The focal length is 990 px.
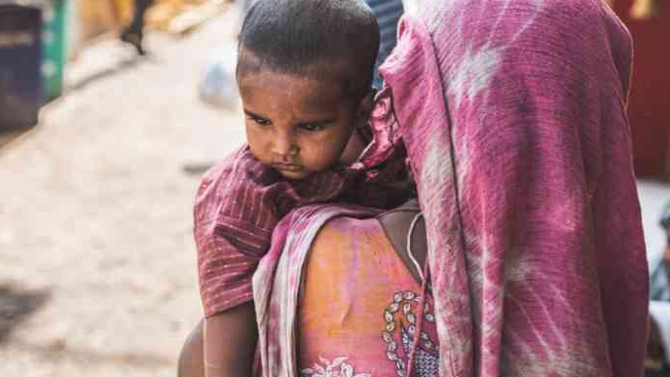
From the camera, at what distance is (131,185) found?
731cm

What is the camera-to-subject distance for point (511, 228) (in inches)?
54.8

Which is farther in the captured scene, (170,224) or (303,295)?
(170,224)

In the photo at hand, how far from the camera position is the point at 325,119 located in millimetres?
1591

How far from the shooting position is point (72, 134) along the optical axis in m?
8.77

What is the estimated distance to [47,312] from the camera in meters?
5.02

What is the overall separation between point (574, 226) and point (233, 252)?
0.53 metres

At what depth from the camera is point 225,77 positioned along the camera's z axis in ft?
13.7

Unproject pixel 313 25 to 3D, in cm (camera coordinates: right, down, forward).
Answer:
(-3, -25, 154)

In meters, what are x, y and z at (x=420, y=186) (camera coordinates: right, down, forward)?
(0.12, 0.00, 1.44)

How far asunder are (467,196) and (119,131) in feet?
26.0

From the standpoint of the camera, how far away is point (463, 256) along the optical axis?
1407 mm

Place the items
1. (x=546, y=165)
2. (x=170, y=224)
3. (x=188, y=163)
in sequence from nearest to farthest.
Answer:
(x=546, y=165)
(x=170, y=224)
(x=188, y=163)

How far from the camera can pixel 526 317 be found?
55.6 inches

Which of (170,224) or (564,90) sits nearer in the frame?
(564,90)

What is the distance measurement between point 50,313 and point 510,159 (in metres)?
4.07

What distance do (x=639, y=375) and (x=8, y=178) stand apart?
21.0ft

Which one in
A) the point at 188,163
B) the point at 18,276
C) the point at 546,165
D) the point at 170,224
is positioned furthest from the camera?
the point at 188,163

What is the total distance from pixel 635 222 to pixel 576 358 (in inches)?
9.3

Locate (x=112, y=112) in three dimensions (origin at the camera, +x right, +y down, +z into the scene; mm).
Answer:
(-2203, -752, 9804)

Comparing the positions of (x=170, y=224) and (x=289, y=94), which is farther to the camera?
(x=170, y=224)

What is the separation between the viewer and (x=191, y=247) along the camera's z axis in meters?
6.03

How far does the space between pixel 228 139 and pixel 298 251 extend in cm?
745
